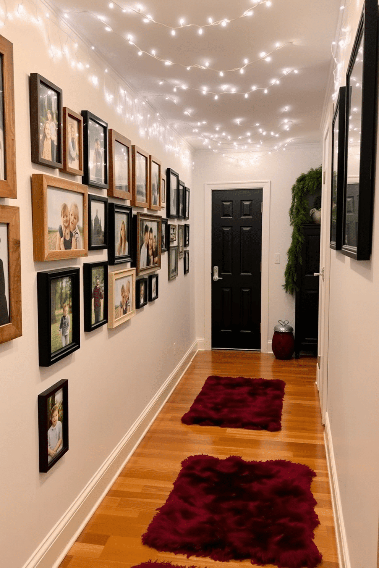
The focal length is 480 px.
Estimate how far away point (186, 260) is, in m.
5.293
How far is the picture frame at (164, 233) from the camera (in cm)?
414.1
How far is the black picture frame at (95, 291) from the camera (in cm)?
253.7
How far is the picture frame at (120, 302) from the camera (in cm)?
292.6
